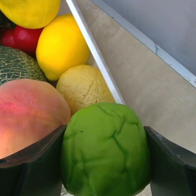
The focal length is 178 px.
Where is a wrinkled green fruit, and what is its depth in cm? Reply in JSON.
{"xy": [105, 151], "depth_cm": 9.9}
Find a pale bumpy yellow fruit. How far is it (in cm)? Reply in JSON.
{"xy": [83, 85], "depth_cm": 19.6}
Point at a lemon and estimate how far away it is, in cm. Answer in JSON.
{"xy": [61, 45], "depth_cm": 20.6}
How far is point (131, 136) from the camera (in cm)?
10.7
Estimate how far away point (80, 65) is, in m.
0.22
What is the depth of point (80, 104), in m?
0.19
